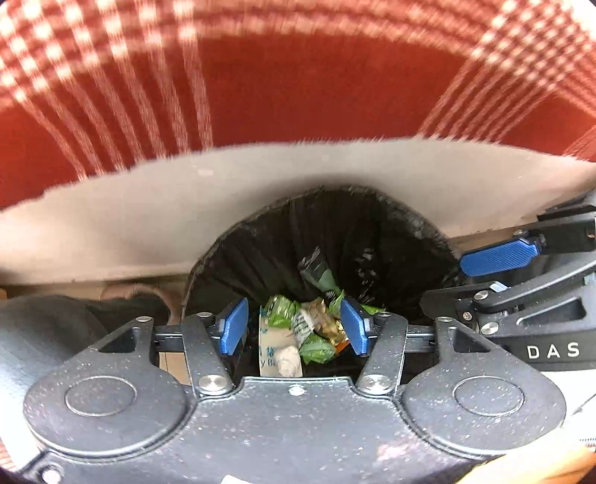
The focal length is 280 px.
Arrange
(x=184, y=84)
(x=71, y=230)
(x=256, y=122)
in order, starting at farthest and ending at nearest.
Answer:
(x=71, y=230) > (x=256, y=122) > (x=184, y=84)

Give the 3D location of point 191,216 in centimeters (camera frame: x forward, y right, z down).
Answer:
(35.7, -14.1, -2.4)

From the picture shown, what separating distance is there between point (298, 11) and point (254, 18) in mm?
16

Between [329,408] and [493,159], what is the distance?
37.7 cm

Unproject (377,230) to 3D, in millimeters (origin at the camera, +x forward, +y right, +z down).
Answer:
(330, 99, -5)

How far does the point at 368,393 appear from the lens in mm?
54

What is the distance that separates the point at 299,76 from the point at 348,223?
23.3 centimetres

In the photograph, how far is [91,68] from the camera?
71 millimetres

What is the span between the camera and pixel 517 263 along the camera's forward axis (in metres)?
0.129

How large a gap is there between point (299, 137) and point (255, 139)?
0.088 ft

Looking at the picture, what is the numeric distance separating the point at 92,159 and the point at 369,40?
0.159 m

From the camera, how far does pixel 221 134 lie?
0.471 ft

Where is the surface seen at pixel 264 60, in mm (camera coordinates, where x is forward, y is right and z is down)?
(96, -13, -70)

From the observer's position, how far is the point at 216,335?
0.100 metres

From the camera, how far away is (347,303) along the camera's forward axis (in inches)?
4.96

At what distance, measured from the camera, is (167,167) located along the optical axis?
0.810ft

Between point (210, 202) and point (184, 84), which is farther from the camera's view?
point (210, 202)

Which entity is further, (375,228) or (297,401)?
(375,228)

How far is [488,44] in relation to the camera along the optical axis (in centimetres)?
8.6

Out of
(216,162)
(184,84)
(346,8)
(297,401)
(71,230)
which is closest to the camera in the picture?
(297,401)

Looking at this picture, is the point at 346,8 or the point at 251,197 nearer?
the point at 346,8

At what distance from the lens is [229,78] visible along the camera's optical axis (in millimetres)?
102

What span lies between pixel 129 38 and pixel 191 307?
218mm
